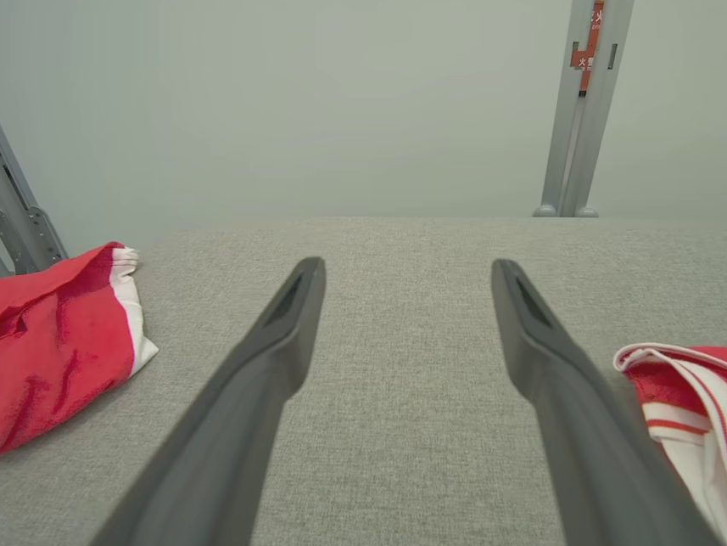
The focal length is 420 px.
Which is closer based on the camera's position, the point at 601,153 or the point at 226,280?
the point at 226,280

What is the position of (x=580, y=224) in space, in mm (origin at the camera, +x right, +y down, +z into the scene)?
(214, -48, 389)

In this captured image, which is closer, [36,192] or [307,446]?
[307,446]

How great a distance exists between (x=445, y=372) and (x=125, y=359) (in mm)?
197

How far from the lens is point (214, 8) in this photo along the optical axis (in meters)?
0.59

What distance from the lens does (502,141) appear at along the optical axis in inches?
25.42

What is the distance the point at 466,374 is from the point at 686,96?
0.61m

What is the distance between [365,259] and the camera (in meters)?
0.36

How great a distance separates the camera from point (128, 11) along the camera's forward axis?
61.3 cm

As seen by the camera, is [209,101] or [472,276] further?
[209,101]

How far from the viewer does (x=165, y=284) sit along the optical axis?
360mm

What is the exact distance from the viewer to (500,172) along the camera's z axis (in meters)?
0.68

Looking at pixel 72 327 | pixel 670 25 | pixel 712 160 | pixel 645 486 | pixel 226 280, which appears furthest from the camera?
pixel 712 160

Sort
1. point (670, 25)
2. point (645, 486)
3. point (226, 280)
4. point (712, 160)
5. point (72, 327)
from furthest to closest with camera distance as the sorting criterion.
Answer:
point (712, 160), point (670, 25), point (226, 280), point (72, 327), point (645, 486)

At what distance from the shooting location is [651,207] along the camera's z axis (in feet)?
2.17

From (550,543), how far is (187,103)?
0.74 metres

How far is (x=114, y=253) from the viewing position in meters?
0.38

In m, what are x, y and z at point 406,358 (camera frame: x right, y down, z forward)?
(0.027, 0.053, 0.259)

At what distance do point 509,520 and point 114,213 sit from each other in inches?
34.44

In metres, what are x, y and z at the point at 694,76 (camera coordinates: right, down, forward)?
(0.480, -0.284, 0.539)

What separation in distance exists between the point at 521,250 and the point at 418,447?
0.677 ft

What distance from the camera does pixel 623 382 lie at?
223mm

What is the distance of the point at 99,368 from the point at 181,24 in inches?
22.38
